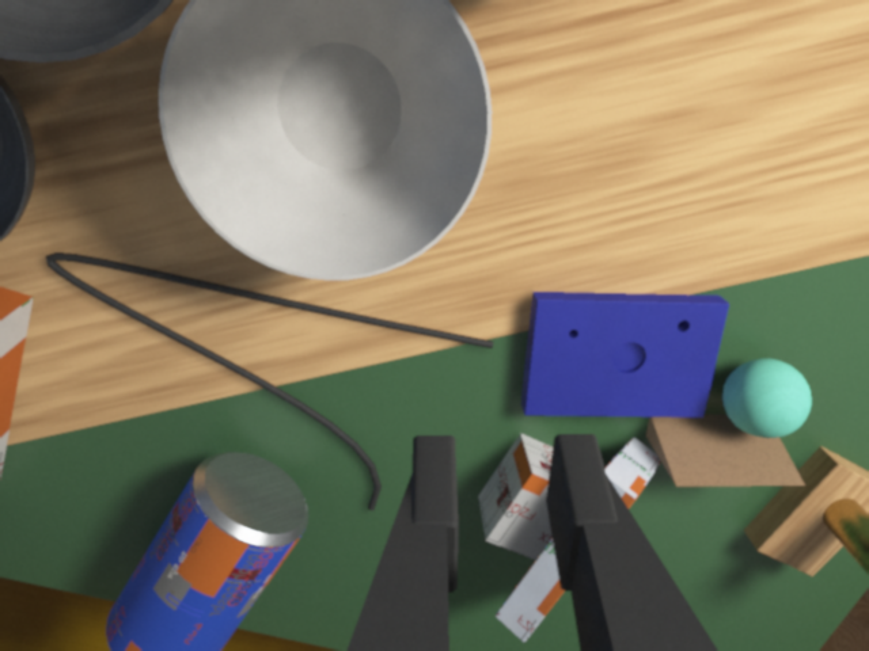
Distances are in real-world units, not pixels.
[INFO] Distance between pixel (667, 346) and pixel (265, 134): 22.9 cm
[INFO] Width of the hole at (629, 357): 1.9 cm
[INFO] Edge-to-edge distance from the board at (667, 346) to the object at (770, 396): 0.7 cm
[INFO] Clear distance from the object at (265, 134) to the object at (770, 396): 18.8 cm
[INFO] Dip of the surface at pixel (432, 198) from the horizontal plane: 61 deg
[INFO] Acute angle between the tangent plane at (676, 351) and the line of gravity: 90 deg
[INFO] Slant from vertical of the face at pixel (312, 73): 90 deg
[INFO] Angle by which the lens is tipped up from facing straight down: 24 deg
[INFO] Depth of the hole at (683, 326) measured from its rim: 0.7 cm
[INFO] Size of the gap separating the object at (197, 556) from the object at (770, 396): 23.6 cm
